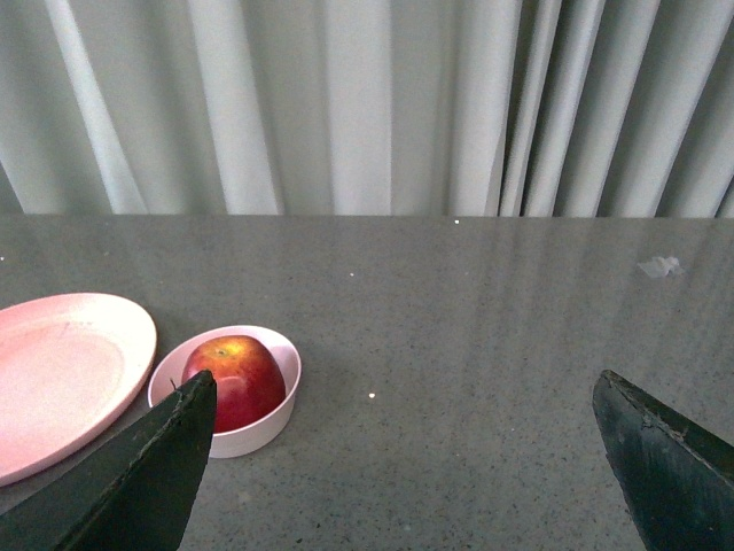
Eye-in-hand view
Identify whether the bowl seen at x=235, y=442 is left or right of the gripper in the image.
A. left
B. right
A

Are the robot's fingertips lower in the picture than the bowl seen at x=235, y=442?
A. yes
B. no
B

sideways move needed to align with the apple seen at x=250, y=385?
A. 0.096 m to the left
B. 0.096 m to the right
A

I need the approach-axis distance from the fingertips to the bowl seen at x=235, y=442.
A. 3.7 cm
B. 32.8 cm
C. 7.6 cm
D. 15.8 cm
D

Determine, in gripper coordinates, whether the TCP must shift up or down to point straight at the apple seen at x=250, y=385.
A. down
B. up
A

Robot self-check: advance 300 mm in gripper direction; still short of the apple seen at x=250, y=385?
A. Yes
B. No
B

